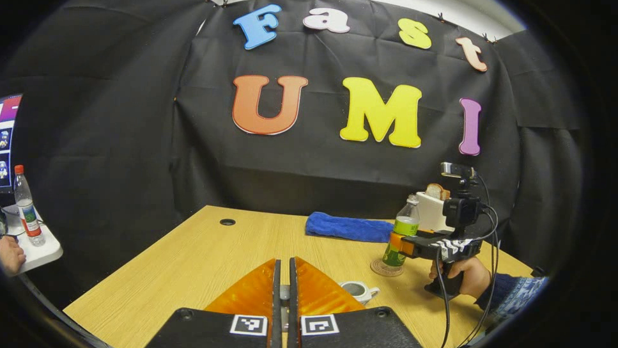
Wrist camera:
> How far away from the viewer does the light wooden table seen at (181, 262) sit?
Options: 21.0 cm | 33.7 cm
33.7 cm
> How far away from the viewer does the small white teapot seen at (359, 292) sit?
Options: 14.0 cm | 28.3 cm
28.3 cm
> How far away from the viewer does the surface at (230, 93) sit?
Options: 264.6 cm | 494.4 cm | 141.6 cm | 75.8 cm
75.8 cm
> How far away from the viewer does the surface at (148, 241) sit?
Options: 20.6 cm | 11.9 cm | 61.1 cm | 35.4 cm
61.1 cm
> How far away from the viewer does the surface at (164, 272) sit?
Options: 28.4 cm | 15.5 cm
28.4 cm
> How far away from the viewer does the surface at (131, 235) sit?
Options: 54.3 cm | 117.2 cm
54.3 cm
